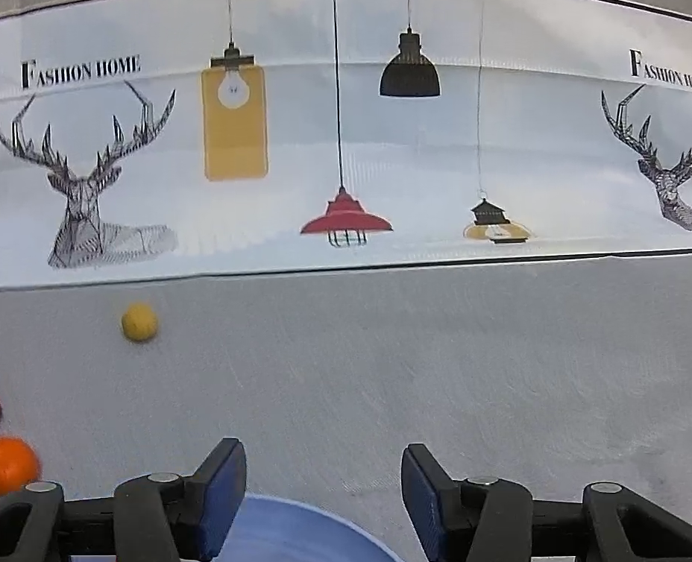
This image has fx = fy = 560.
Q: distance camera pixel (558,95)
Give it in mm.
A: Its depth is about 513 mm.
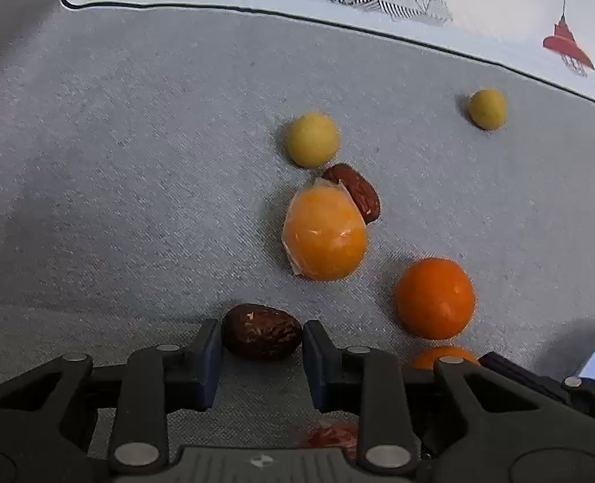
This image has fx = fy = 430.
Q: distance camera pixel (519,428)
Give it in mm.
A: Its depth is about 65 mm.
